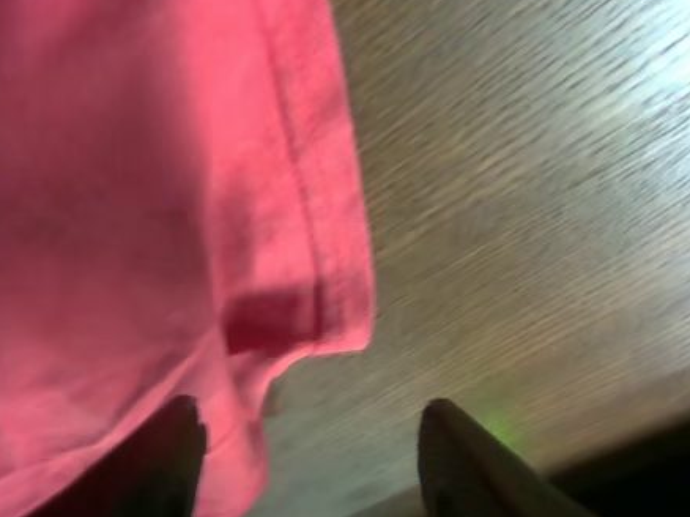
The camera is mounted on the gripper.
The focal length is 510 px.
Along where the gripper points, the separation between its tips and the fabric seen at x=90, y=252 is 5 centimetres.
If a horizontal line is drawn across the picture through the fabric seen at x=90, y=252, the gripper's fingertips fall below it.
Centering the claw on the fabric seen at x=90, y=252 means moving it 6 centimetres to the left and 1 centimetre up.
